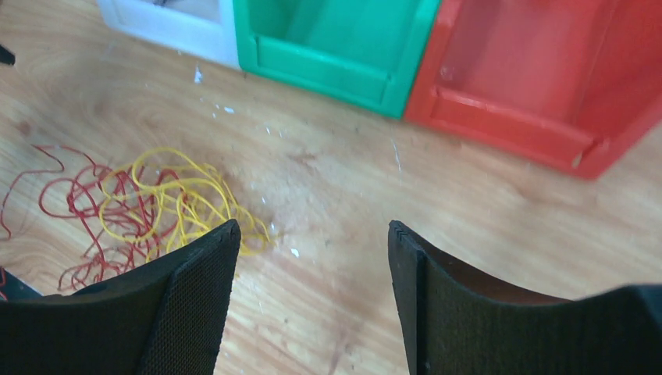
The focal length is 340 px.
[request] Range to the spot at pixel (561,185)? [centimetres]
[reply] 22.7 centimetres
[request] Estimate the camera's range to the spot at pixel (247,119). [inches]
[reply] 10.6 inches
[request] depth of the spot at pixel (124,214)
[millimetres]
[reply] 277 millimetres
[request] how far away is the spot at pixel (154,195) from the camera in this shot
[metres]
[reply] 0.274 metres
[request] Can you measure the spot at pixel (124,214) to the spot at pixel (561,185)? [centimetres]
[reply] 33.3 centimetres
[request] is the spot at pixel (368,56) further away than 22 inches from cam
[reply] nope
